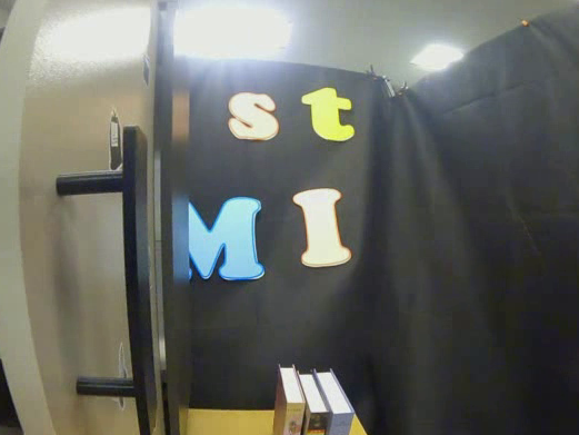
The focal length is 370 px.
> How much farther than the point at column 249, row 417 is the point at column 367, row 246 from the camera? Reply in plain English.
Depth-wise, the point at column 367, row 246 exceeds the point at column 249, row 417 by 49.7 cm.
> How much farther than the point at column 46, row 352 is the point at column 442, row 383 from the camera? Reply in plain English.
Depth-wise, the point at column 442, row 383 exceeds the point at column 46, row 352 by 77.7 cm.
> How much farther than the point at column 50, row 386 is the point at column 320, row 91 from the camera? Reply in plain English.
Depth-wise, the point at column 320, row 91 exceeds the point at column 50, row 386 by 130.5 cm.
